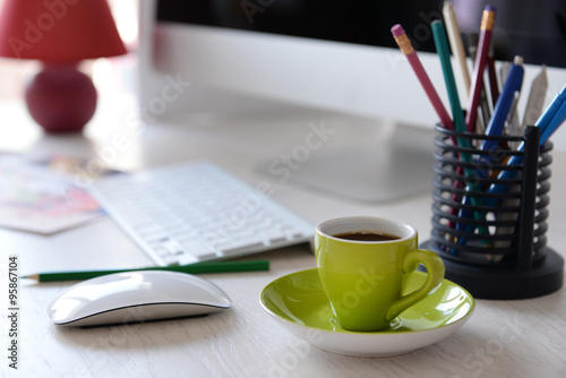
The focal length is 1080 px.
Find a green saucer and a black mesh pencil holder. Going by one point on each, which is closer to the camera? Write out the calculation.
Green saucer: pixel (392, 340), depth ~ 60.7 cm
Black mesh pencil holder: pixel (495, 215), depth ~ 71.6 cm
Compare the depths: 60.7 < 71.6
Answer: green saucer
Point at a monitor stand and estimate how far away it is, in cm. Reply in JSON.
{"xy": [369, 165], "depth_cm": 102.6}
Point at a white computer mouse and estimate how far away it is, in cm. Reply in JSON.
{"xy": [136, 298], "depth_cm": 65.9}
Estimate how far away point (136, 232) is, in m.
0.82
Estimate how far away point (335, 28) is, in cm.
96.4
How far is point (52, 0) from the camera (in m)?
1.08
